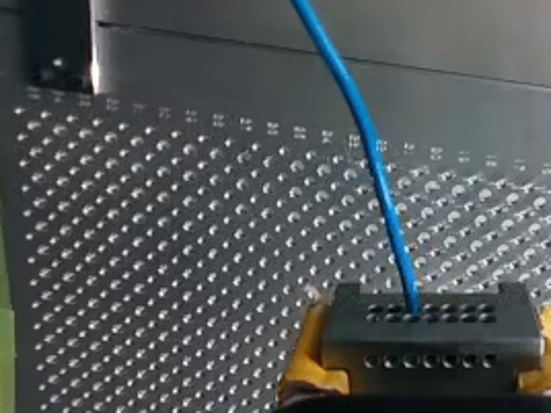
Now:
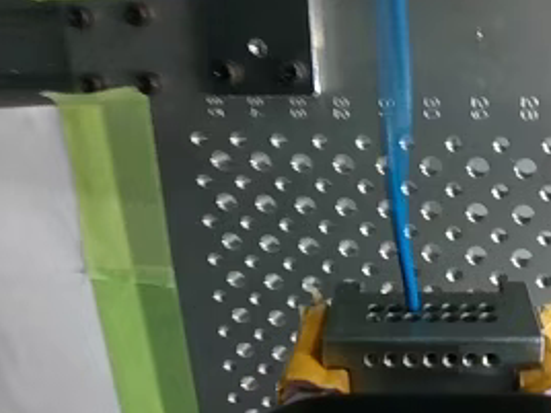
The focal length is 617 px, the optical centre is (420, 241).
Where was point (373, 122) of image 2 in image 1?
[129, 115]
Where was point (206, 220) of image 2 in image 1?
[20, 162]
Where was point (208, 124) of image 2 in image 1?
[26, 102]
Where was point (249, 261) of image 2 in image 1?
[47, 192]
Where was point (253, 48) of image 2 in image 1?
[58, 63]
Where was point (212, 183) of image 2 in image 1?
[26, 139]
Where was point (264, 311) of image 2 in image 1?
[55, 225]
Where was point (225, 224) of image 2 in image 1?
[32, 166]
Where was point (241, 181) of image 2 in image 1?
[45, 140]
